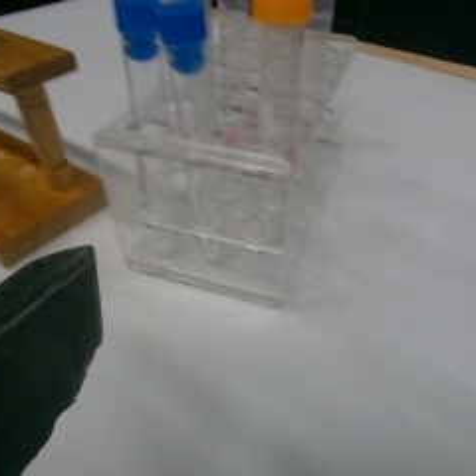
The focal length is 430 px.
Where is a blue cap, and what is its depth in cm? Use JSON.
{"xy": [173, 24], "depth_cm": 13.7}
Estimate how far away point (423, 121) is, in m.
0.338
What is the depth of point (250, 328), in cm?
18.5
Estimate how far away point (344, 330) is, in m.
0.185
